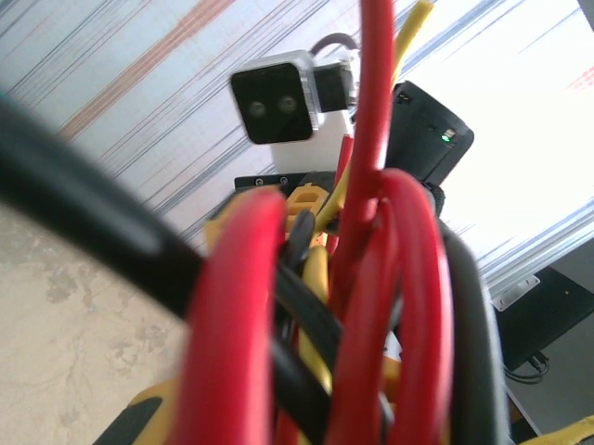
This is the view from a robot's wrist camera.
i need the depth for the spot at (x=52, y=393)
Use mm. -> 400
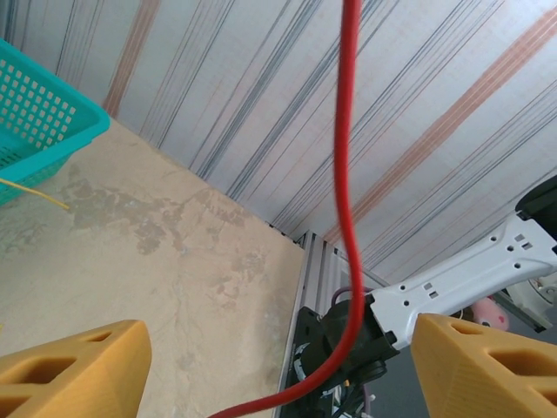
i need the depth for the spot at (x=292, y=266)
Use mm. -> 617
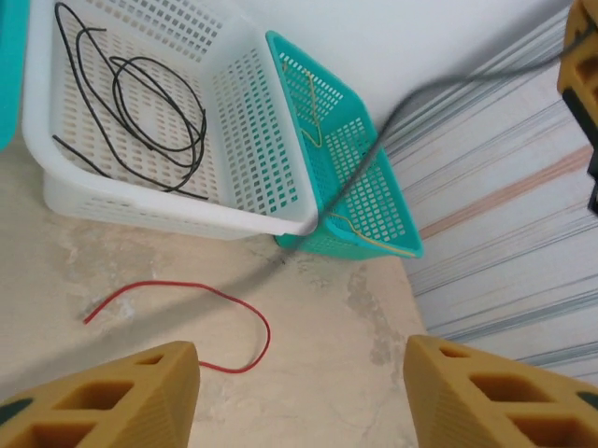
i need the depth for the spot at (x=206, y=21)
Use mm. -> 484
